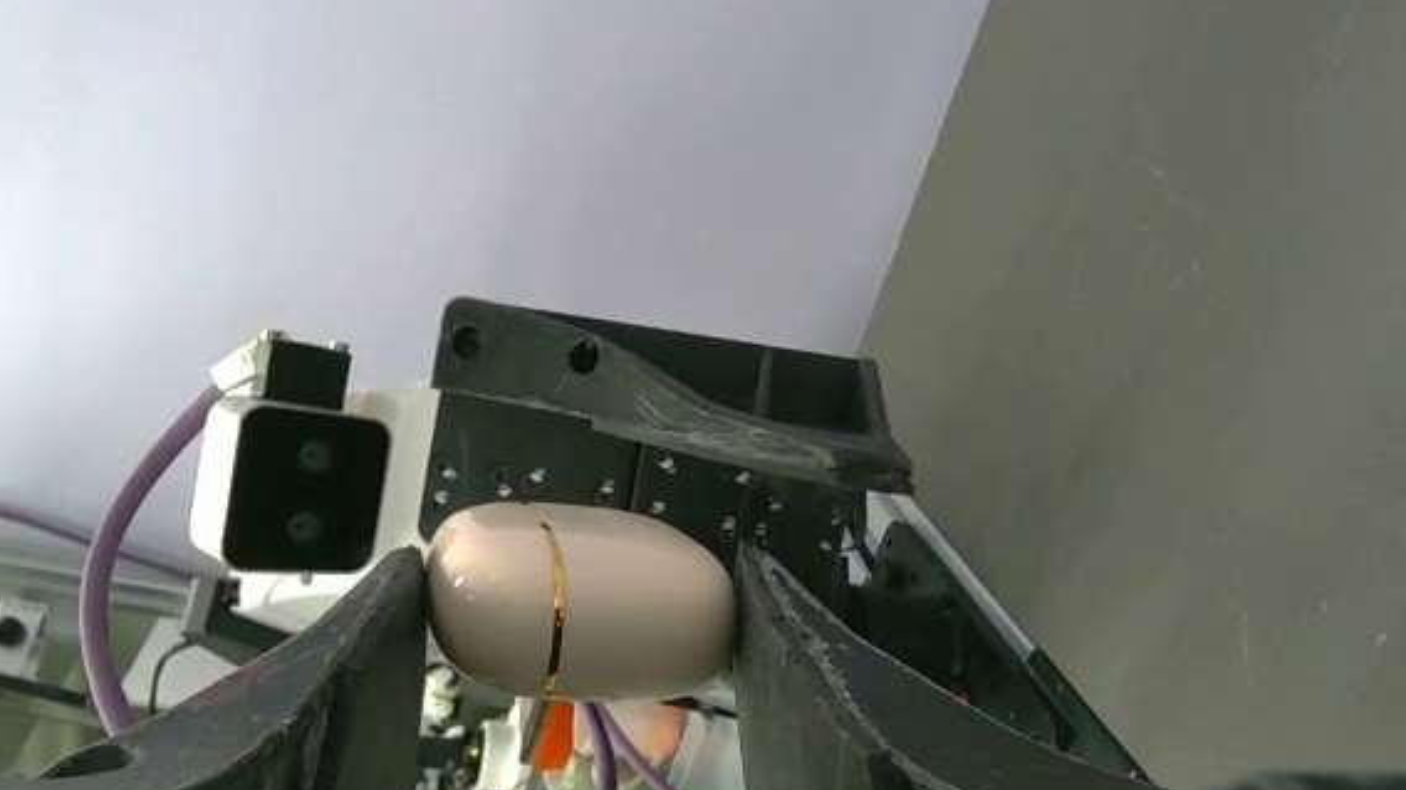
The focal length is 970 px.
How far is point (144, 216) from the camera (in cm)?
67.7
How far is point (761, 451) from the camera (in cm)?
16.1
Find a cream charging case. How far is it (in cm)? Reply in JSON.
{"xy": [582, 603], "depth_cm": 13.2}
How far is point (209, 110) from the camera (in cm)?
65.3
